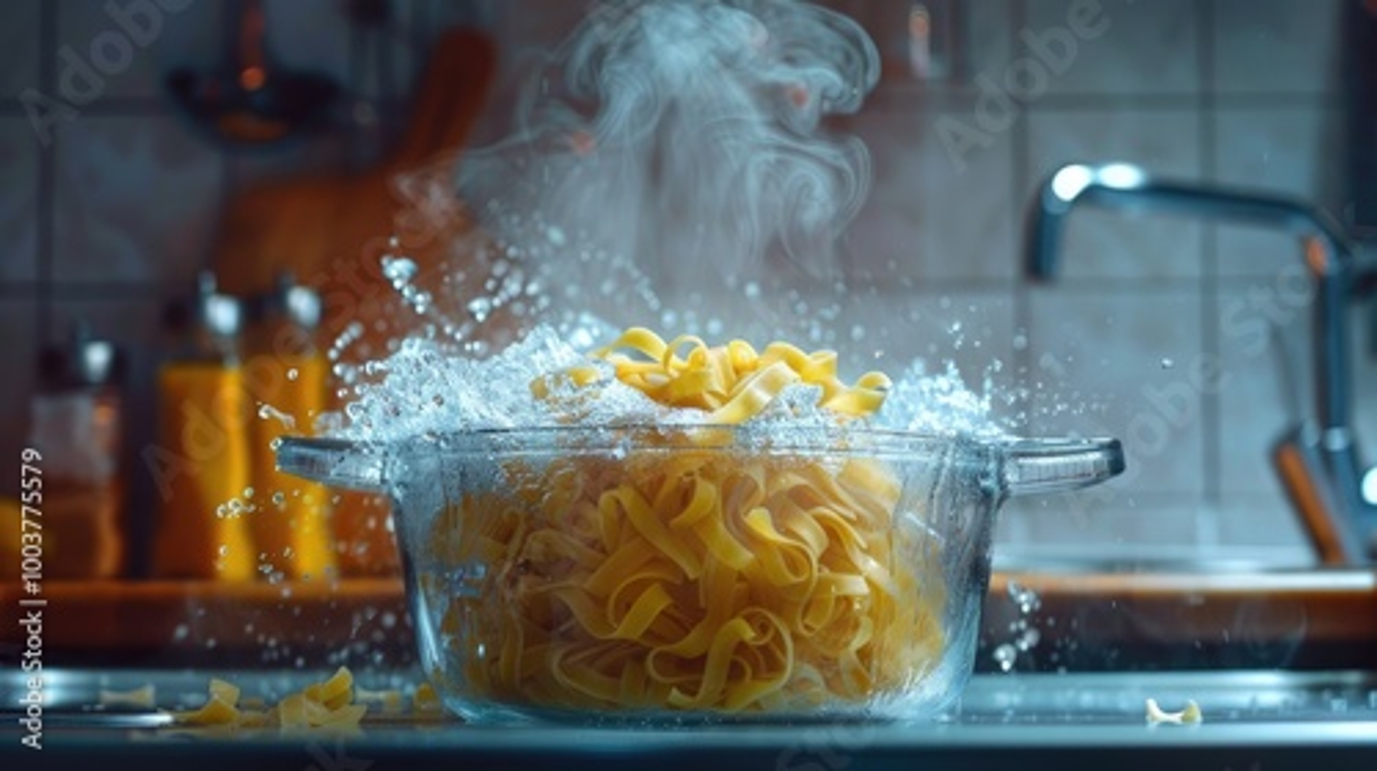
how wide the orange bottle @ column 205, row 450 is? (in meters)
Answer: Around 0.06 m across.
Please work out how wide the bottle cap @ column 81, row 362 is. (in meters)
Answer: Just about 0.04 m.
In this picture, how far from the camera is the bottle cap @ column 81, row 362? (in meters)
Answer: 2.15 m.
